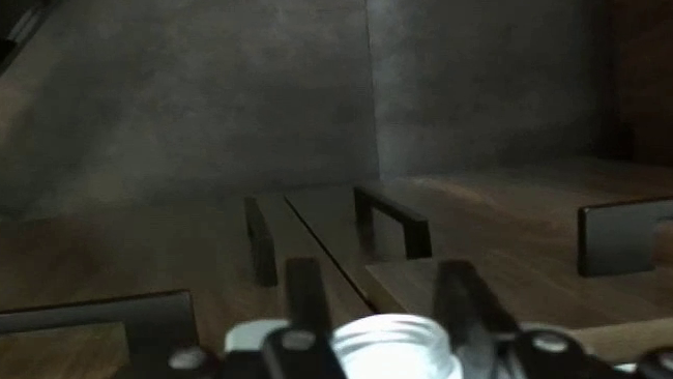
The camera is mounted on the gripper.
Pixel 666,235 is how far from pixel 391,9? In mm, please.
roughly 743 mm
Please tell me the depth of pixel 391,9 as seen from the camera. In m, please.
roughly 1.137 m
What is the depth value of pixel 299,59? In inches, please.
roughly 44.1 in
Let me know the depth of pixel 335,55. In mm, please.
roughly 1130 mm
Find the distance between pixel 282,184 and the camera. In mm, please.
roughly 1133 mm
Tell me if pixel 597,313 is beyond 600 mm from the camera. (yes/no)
no
